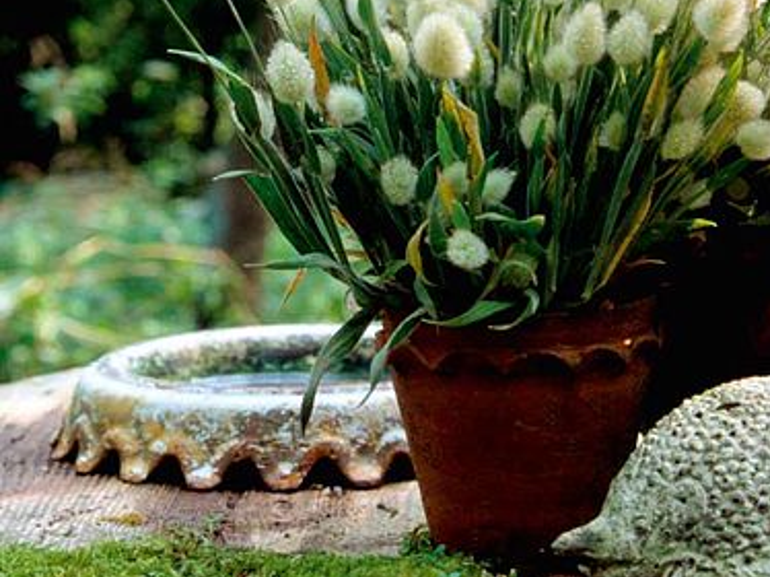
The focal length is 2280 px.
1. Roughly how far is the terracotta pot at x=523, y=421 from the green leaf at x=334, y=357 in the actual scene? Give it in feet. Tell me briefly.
My estimate is 0.4 feet.
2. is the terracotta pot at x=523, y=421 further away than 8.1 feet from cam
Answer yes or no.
no
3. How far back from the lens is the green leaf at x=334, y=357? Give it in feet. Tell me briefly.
Around 4.1 feet.
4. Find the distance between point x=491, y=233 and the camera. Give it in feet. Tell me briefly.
4.0 feet.
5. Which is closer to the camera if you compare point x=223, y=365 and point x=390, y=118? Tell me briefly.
That would be point x=390, y=118.
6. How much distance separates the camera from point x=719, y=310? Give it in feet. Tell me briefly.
About 4.5 feet from the camera.
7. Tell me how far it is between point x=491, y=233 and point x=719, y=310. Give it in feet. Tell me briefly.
It's about 0.6 feet.
